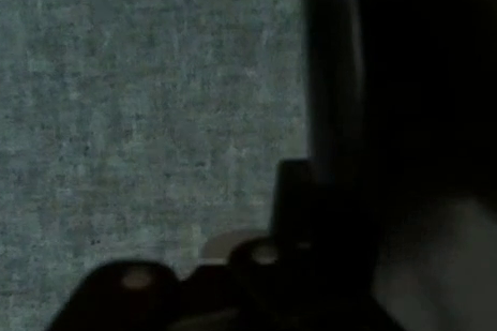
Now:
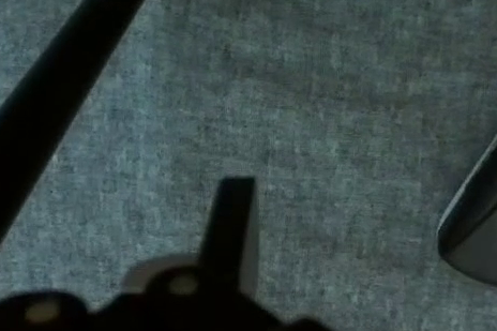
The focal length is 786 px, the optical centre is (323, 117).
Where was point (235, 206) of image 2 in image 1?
on the gripper
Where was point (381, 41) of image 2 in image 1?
[42, 206]
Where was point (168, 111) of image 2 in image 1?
out of view
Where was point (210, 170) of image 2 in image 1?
out of view
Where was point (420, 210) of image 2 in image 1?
out of view
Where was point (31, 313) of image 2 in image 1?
on the gripper
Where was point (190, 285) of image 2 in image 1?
on the gripper
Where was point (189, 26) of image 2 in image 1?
out of view
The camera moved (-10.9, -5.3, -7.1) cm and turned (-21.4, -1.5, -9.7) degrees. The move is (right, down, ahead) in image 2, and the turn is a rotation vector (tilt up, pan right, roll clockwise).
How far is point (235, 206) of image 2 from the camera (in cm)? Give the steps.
Same point in image 1: it moves with the camera, so can't triangulate
Depth ≈ 14.1 cm
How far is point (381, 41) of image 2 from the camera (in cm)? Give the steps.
Same point in image 1: (42, 206)
Lens distortion: small
With the camera's turn undone = (42, 206) rotated by (21.4, 1.5, 9.7) degrees = (69, -140)
Parallax in x = 69 - 381 = -312 px
Pixels from centre = 69 - 323 = -254 px
Depth = (focal length × move right - pixels from centre × move ahead) / parallax = (786 × (-10.9) - (-254) × (-7.1)) / (-312) = (-8567.4 - 1803.4) / (-312) = -10370.8 / (-312) = 33.2 cm
